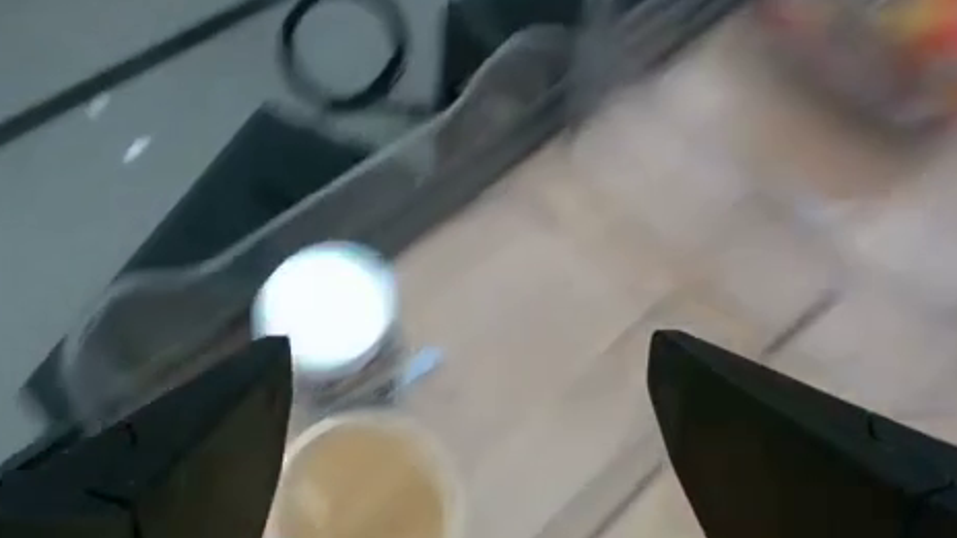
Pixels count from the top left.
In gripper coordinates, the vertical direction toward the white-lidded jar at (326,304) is down.
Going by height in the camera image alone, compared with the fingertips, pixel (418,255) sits higher.
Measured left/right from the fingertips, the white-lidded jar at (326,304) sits 3.7 centimetres left.
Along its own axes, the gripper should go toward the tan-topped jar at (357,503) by 2.4 centimetres left and 8.8 centimetres down.
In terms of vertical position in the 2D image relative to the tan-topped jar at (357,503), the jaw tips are further up.
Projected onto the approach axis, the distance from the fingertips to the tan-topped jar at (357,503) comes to 6.4 centimetres.
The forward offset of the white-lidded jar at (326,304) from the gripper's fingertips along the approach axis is 10.9 centimetres.
